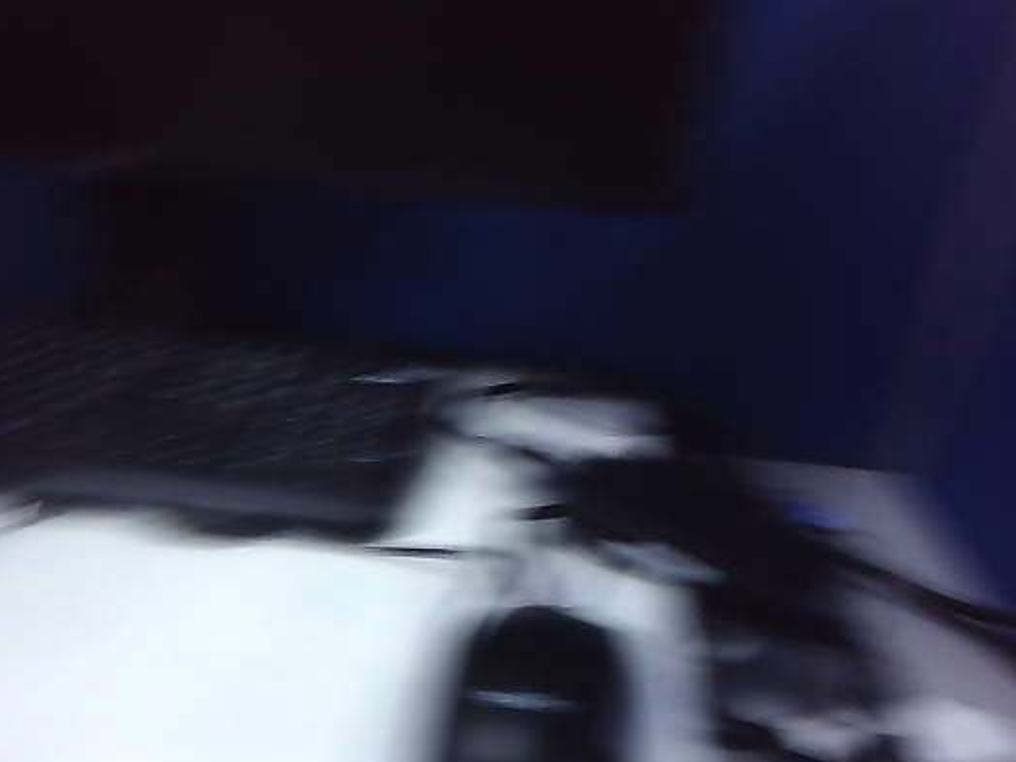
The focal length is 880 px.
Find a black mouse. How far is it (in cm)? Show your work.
Location: (539, 698)
Endpoints: (455, 704), (596, 751)
Size in the image = √((596 − 455)² + (751 − 704)²) = 149 px
Actual size ≈ 4.4 cm
Distance = focal length × actual size / size in the image = 880 × 4.4 / 149 = 26.0 cm
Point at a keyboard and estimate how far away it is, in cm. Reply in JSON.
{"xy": [243, 437], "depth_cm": 45.2}
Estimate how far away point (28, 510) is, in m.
0.425
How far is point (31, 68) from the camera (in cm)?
45.6
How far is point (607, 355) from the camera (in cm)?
63.1
